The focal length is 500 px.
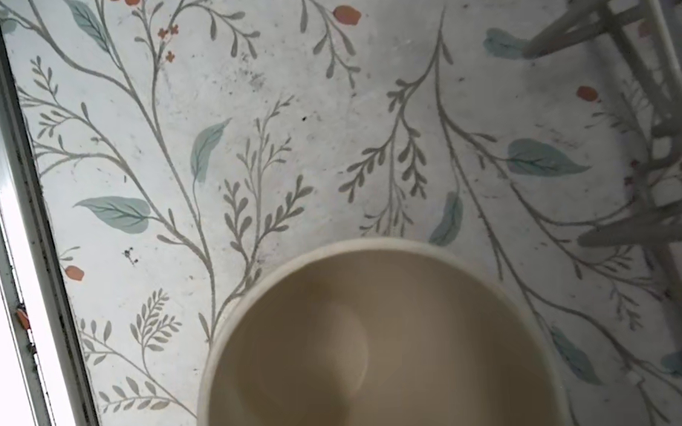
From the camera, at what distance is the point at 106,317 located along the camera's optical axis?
19.8 centimetres

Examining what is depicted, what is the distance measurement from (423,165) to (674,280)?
0.344 feet

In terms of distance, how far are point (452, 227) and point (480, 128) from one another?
0.130 ft

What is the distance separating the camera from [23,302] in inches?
7.63

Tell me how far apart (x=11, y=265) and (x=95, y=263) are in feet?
0.132

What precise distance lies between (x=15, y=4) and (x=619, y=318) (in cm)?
28.4

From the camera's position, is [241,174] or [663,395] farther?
[663,395]

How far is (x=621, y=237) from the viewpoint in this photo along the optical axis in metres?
0.242

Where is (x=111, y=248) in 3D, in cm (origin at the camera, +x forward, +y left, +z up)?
(20.2, 10.0, -1.3)

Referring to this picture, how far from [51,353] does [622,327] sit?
23.7 centimetres

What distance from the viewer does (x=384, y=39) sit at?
23.3 centimetres

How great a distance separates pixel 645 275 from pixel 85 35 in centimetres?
25.1

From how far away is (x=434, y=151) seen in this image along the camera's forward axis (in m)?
0.232

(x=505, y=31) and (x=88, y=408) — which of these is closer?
(x=88, y=408)

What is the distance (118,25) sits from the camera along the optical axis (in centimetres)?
21.3

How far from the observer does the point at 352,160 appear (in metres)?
0.226

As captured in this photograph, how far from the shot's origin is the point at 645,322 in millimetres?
240

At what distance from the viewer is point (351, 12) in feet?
0.761

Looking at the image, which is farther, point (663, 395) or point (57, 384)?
point (663, 395)

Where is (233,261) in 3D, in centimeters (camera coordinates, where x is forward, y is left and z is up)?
(21.2, 4.7, -1.9)

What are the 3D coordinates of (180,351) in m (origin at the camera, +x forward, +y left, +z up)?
(0.203, 0.069, -0.056)
